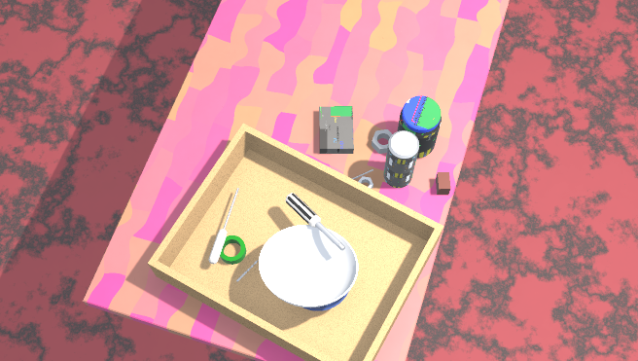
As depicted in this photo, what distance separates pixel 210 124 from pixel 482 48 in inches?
21.90

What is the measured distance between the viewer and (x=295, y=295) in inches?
52.36

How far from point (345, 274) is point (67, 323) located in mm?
1156

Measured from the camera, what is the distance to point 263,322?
1.30 meters

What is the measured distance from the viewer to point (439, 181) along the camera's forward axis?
1445 mm

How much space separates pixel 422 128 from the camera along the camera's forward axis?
4.564ft

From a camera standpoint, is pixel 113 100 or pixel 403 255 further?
pixel 113 100

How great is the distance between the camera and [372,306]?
4.526 ft

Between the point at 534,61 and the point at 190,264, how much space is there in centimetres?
153.4

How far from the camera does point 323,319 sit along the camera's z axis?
4.501 feet

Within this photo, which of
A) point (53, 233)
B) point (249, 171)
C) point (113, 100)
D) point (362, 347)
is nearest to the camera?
point (362, 347)

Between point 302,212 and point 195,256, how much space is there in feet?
0.69

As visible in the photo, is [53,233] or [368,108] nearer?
[368,108]

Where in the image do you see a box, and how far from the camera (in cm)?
[336,129], 149.7 cm

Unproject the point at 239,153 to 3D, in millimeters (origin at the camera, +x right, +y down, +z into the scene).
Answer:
(-144, -49, 1467)

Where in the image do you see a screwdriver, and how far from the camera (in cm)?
(310, 217), 136.4 cm

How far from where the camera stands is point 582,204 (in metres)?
2.34

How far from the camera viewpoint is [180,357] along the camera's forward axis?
2.17 m

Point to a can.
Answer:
(401,159)

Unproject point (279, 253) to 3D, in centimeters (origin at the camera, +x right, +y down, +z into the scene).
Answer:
(-6.7, 12.4, 136.7)
